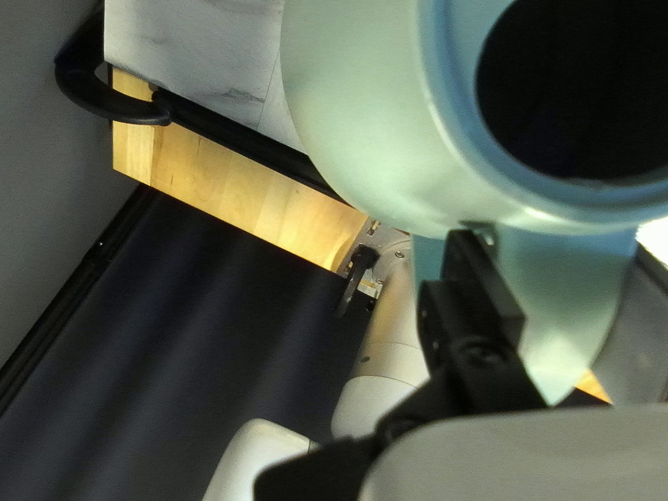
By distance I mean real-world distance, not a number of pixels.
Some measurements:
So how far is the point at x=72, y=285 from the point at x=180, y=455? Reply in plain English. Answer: Just about 0.277 meters.
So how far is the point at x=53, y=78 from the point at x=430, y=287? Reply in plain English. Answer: Somewhere around 0.529 meters.
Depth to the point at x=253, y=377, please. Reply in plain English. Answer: Roughly 0.858 meters from the viewpoint.
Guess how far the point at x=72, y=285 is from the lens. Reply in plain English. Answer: It's roughly 0.831 meters from the lens.
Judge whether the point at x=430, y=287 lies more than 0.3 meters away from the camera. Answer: No.
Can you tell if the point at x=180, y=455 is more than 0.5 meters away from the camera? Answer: Yes.
